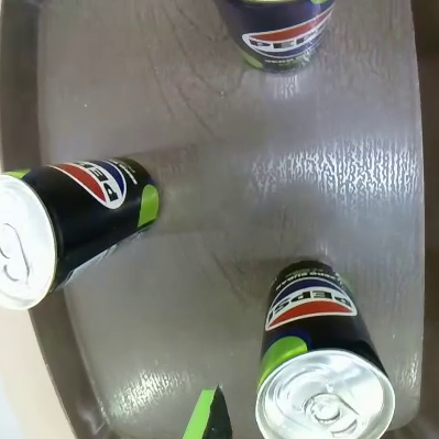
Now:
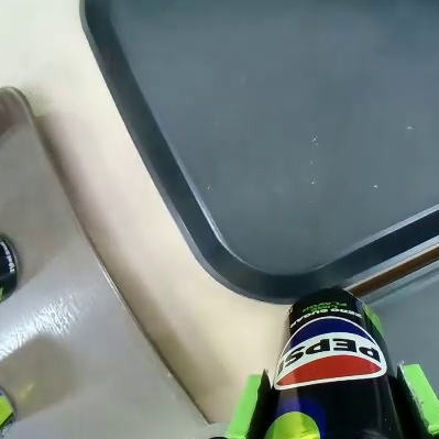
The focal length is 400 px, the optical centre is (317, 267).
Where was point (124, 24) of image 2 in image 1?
out of view
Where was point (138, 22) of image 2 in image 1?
out of view
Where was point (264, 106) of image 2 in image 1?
out of view
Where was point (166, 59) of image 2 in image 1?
out of view
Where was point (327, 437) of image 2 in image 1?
on the gripper
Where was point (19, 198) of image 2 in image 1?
out of view
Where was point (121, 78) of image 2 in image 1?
out of view
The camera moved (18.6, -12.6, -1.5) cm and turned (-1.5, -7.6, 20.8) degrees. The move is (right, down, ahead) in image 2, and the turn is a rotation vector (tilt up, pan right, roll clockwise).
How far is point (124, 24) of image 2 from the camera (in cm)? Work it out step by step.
In image 1: out of view, so can't triangulate
Depth ≈ 18.5 cm
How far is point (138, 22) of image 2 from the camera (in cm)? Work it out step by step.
In image 1: out of view, so can't triangulate
Depth ≈ 18.5 cm
